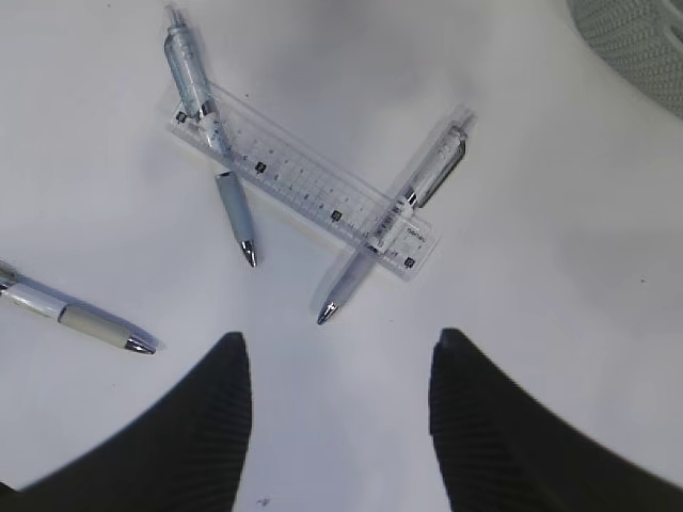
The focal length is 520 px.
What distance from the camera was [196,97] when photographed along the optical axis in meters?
0.29

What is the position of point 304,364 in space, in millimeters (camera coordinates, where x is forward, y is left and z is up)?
(316, 24, -78)

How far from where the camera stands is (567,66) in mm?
305

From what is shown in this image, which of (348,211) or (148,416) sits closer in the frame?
(148,416)

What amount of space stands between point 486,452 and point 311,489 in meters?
0.27

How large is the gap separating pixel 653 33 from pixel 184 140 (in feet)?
0.80

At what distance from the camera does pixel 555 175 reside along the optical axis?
1.022ft

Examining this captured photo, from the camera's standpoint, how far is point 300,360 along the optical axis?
0.32 metres

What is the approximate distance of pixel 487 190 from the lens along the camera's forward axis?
0.31 meters

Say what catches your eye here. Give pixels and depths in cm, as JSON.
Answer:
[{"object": "ruler", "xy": [305, 182], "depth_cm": 29.3}]

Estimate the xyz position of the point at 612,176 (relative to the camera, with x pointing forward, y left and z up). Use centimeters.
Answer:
(31.3, -15.9, 3.5)

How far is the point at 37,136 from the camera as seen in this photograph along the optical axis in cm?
29.6

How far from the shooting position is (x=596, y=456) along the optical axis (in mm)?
71

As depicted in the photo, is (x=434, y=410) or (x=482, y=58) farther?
(x=482, y=58)

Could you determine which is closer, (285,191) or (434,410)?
(434,410)

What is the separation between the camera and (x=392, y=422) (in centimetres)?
32.3

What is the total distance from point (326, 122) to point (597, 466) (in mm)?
256

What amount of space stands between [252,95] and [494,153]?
0.474 feet
